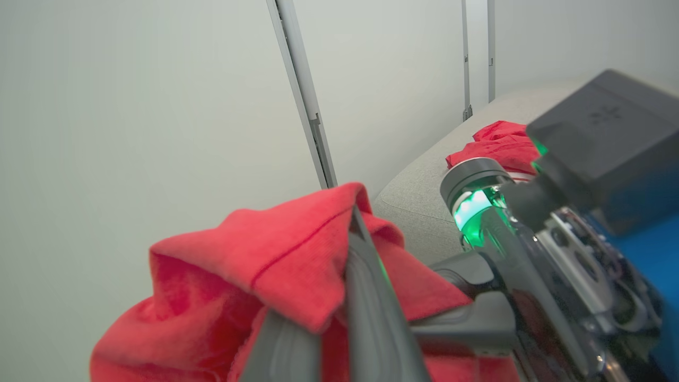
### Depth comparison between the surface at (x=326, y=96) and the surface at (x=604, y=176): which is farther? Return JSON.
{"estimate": "surface at (x=326, y=96)"}

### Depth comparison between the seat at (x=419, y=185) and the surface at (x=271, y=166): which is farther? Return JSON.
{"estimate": "surface at (x=271, y=166)"}

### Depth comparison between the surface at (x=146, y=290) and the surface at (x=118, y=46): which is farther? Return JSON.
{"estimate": "surface at (x=146, y=290)"}

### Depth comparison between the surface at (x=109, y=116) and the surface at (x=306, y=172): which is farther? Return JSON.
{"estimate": "surface at (x=306, y=172)"}

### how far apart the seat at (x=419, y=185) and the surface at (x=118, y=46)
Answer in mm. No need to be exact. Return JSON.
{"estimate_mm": 614}

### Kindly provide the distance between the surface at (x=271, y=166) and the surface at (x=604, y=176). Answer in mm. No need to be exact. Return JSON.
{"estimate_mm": 674}

